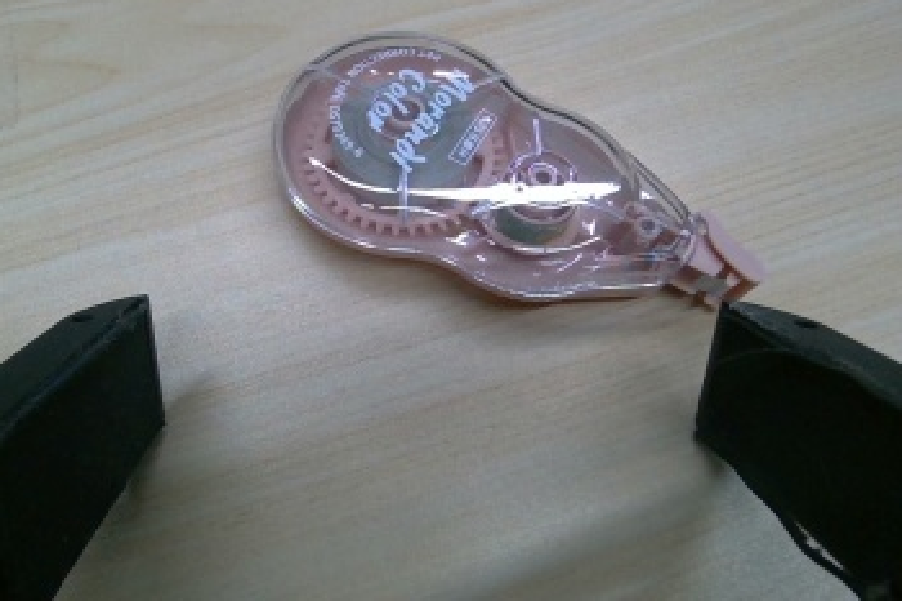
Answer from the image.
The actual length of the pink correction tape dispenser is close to 9.4 centimeters.
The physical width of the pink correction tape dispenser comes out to 3.8 centimeters.
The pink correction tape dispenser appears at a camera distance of 10.5 centimeters.
